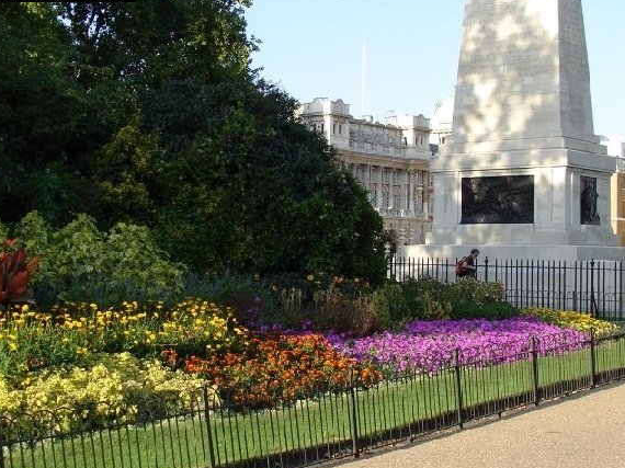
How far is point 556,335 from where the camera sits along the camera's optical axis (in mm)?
19100

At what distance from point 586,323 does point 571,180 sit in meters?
7.73

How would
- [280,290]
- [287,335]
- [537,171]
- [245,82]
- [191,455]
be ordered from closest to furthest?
[191,455] → [287,335] → [280,290] → [245,82] → [537,171]

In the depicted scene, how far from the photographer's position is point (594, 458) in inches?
421

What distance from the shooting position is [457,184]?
1240 inches

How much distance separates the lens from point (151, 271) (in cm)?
1925

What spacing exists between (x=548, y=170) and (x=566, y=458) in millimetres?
19960

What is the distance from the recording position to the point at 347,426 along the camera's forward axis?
39.2 ft

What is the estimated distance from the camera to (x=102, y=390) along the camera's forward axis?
11995 millimetres

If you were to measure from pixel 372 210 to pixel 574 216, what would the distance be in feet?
28.8

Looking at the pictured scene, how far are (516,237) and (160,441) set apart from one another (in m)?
20.4

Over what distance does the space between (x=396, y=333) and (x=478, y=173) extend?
12.2 meters

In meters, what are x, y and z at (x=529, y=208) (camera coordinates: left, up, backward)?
(-5.81, 0.68, -30.31)

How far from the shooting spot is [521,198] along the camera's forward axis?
3057 centimetres

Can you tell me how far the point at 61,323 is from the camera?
15.1 meters

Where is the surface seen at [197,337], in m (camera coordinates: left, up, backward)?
(1.56, -1.40, -15.34)

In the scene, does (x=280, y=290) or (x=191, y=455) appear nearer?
(x=191, y=455)

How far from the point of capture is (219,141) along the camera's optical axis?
22.6m

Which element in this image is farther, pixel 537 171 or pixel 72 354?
pixel 537 171

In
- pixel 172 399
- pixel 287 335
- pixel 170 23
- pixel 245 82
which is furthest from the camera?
pixel 170 23

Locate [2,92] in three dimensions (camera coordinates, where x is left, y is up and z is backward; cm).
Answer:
(634, 290, -2309)

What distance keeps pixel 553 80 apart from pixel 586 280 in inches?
218

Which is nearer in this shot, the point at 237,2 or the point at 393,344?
the point at 393,344
